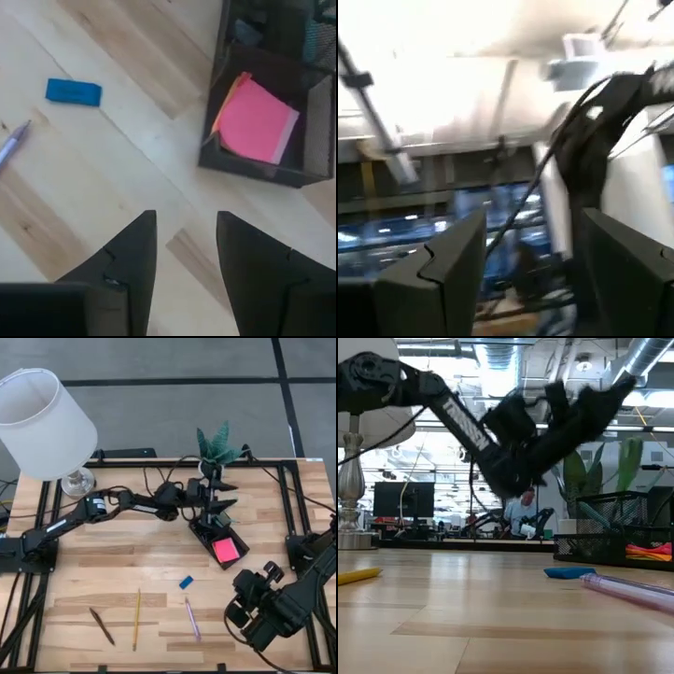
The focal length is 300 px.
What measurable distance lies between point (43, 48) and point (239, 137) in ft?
0.684

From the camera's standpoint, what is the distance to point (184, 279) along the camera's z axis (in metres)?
0.266

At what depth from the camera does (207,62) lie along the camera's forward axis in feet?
1.042

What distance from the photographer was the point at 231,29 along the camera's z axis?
1.017 feet

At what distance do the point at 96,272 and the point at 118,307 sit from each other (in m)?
0.015

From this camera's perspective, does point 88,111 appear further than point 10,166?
Yes

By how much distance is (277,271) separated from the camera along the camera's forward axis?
2.55 inches

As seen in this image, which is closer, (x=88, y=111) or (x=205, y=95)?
(x=88, y=111)

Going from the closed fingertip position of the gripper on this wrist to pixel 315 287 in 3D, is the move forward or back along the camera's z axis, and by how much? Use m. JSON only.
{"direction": "back", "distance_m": 0.051}

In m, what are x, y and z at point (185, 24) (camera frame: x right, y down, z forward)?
(0.018, -0.152, 0.323)

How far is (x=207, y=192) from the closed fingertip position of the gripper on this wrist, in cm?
18.0

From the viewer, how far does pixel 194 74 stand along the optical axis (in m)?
0.312

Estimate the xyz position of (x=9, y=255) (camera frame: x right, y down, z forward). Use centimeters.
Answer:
(-13.2, 7.3, 24.8)

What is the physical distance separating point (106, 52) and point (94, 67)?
0.021m

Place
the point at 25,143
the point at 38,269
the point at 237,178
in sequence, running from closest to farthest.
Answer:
the point at 38,269 → the point at 25,143 → the point at 237,178

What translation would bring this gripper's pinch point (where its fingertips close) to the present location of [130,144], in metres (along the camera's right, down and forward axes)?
(-0.043, -0.042, 0.176)

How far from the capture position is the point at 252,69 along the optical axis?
291mm

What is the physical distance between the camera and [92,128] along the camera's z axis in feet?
0.927

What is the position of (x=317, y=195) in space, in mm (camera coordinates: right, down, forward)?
(149, 27, 305)

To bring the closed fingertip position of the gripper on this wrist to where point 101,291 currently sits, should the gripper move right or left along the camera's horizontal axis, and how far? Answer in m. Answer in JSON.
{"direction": "left", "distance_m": 0.016}

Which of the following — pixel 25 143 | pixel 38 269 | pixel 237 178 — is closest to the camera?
pixel 38 269

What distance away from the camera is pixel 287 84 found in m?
0.299

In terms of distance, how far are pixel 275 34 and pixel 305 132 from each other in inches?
4.00

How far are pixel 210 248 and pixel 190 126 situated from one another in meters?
0.117

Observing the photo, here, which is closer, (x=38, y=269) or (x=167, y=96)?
(x=38, y=269)

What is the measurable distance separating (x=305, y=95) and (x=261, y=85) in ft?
0.154

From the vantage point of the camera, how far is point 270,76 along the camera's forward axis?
295 mm
